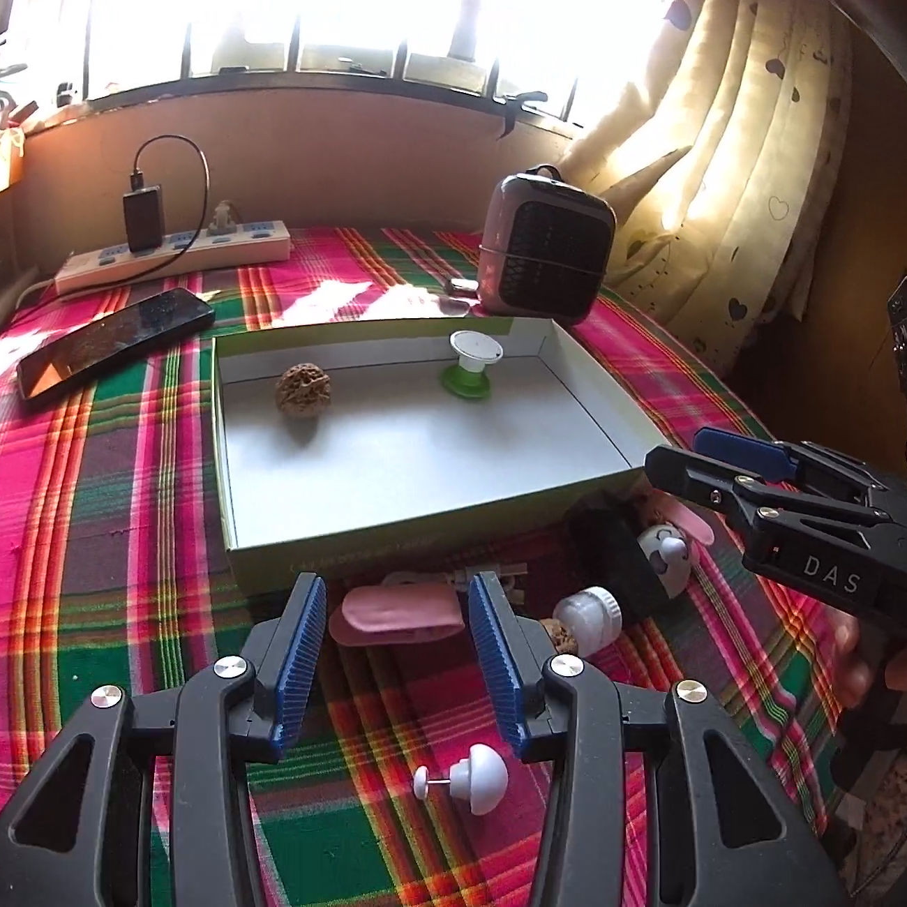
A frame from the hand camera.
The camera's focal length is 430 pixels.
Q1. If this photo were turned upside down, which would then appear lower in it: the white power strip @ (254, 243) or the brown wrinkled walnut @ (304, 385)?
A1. The white power strip

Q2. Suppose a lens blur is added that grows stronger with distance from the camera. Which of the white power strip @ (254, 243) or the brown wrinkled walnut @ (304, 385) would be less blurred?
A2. The brown wrinkled walnut

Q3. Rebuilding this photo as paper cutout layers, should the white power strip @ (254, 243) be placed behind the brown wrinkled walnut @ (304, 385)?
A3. Yes

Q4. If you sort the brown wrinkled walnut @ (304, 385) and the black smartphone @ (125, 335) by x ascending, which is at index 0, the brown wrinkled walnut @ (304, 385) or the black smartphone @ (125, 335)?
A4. The black smartphone

